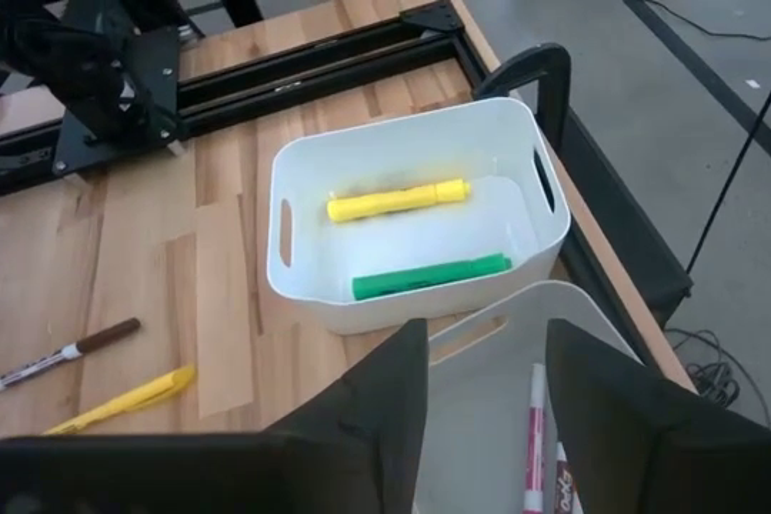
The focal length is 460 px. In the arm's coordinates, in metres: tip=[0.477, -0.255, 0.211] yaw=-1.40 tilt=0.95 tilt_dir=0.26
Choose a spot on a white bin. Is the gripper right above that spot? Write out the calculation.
White bin: pixel (409, 214)
Where the gripper would land: (504, 476)
Error right in the image ≈ -0.069 m
Error up in the image ≈ 0.205 m
Image right, in the arm's axes = (cos(yaw), sin(yaw)) = (cos(-1.40), sin(-1.40)) = (0.170, -0.985)
Image up, in the arm's axes = (-sin(yaw), cos(yaw)) = (0.985, 0.170)
Move = error right × image right + error up × image up = -0.069 × (0.170, -0.985) + 0.205 × (0.985, 0.170) = (0.190, 0.103) m
New position = tip + move = (0.477, -0.255) + (0.190, 0.103) = (0.667, -0.152) m
Distance to move = √(0.190² + 0.103²) = 0.216 m
Lined up (within 0.02 m)? 0.216 ≥ 0.02, so no
